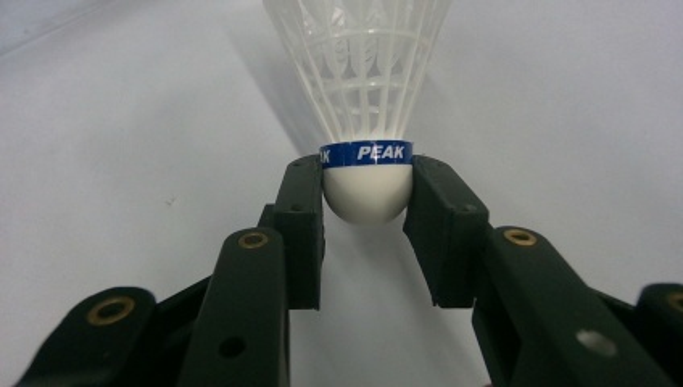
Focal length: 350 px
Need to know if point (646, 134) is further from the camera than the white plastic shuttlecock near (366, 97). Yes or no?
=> Yes
